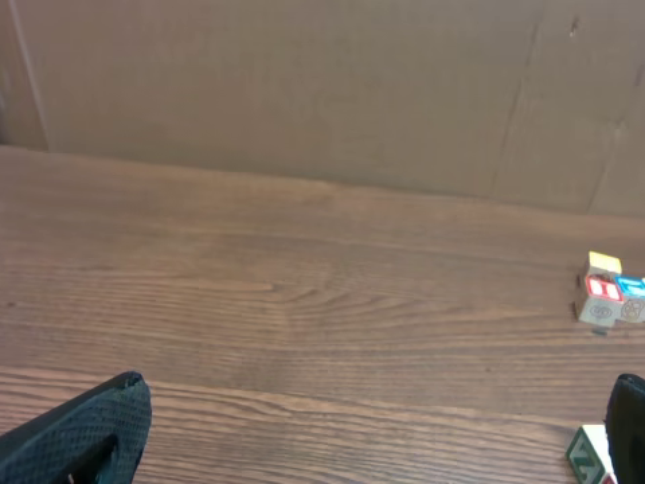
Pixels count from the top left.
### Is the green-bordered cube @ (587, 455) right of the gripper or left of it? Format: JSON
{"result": "right"}

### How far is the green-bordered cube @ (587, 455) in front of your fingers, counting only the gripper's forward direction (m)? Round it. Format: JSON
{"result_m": 0.11}

